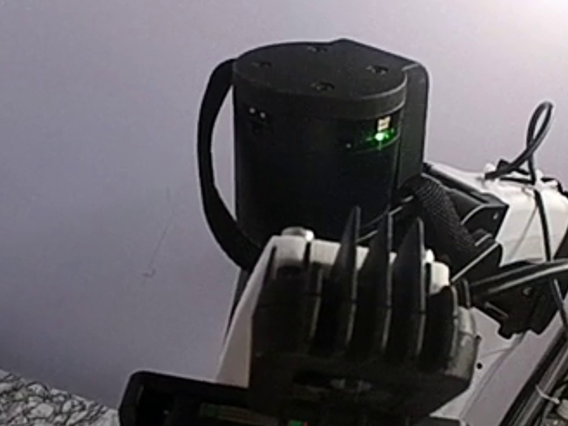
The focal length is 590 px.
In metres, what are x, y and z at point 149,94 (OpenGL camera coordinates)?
(-0.152, 0.140, -0.661)

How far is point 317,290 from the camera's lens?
8.4 centimetres

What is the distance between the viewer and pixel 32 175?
2.231 feet

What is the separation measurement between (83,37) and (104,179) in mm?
174

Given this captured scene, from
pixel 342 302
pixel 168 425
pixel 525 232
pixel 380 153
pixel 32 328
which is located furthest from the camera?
pixel 32 328

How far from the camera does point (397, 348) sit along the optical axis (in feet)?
0.272

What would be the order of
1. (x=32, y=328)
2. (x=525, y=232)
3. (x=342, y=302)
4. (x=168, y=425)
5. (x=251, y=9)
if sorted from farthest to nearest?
1. (x=32, y=328)
2. (x=251, y=9)
3. (x=525, y=232)
4. (x=168, y=425)
5. (x=342, y=302)

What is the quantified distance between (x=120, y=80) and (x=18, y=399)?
409mm

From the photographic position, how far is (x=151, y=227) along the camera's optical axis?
697 mm

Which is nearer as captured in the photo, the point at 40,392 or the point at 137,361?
the point at 40,392

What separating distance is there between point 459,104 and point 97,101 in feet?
1.388

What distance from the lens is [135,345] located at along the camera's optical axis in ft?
2.401

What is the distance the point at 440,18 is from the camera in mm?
643

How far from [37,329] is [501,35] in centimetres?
69.9

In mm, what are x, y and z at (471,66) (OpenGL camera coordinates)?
(221, 175, -656)

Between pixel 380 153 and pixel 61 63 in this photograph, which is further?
pixel 61 63

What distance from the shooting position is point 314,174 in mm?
182

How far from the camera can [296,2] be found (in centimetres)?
64.0

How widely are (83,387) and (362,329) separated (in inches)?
29.69

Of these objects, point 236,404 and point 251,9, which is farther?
point 251,9

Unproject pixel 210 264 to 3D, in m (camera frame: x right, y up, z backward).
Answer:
(-0.090, -0.062, -0.708)

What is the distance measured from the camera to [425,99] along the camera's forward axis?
213 millimetres

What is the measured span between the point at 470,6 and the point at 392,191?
53.1cm
